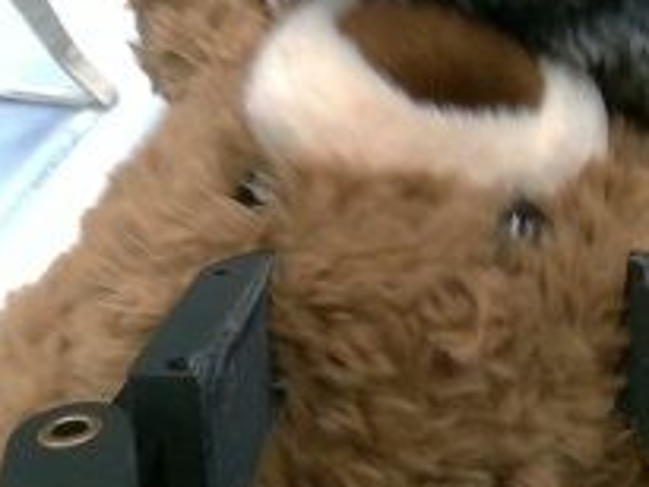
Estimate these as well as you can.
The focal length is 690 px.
What distance separates pixel x=618, y=431 from the camera?
3.7 in
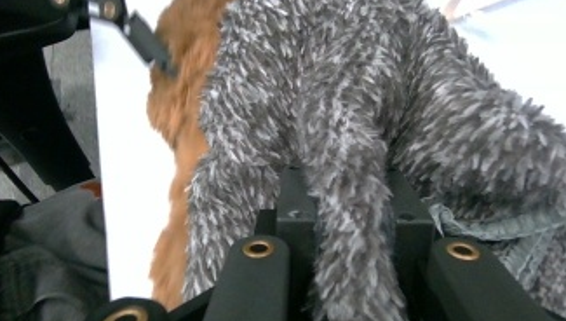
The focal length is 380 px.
What distance separates pixel x=239, y=54 from the camera?
4.9 in
